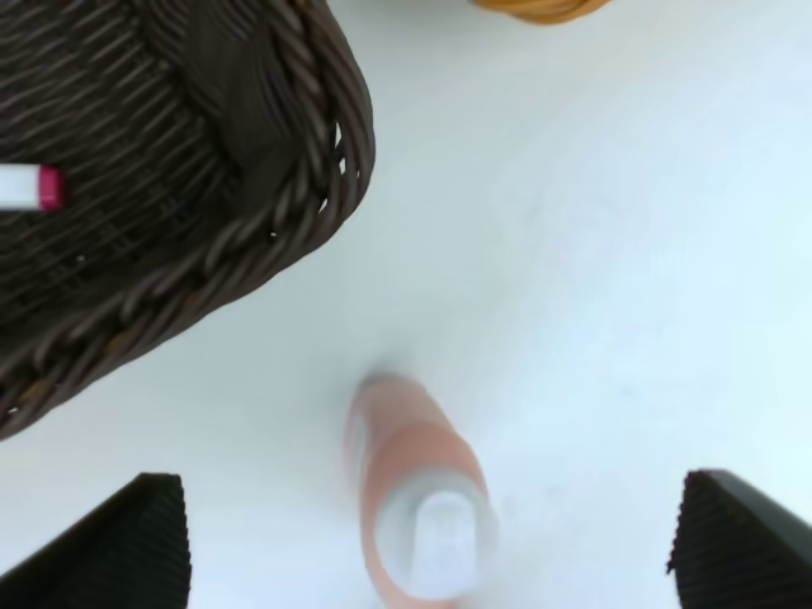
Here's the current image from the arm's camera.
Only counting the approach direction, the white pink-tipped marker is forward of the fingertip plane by 0.13 metres.
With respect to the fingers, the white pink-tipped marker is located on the left.
